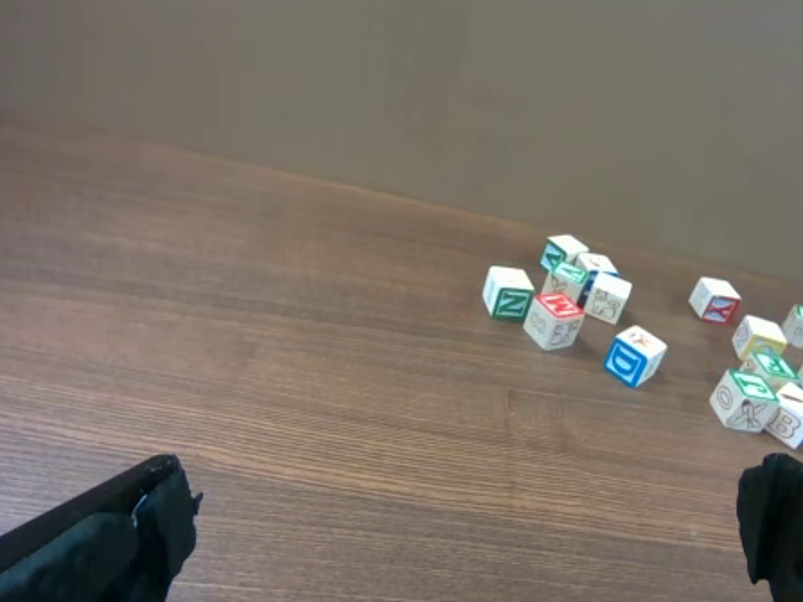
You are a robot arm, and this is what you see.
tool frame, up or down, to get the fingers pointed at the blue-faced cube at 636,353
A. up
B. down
B.
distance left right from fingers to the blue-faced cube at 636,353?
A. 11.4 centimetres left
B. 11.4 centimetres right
B.
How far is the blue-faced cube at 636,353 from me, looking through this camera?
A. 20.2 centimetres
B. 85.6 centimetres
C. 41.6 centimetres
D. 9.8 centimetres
C.
